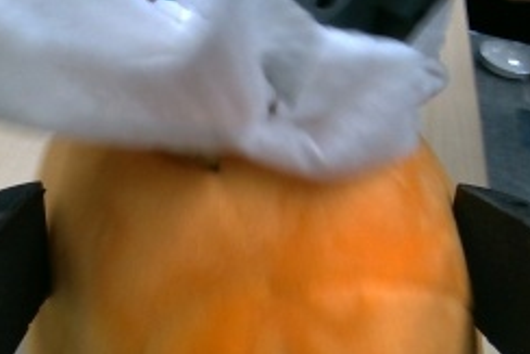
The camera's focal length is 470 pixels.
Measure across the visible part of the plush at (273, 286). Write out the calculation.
Physical size ~ 7.1 cm
Edges: (55, 286), (468, 286)
Apparent size = 468 - 55 = 413 px
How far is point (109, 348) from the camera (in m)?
0.071
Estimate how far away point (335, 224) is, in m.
0.070
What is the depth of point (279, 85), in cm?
7.2
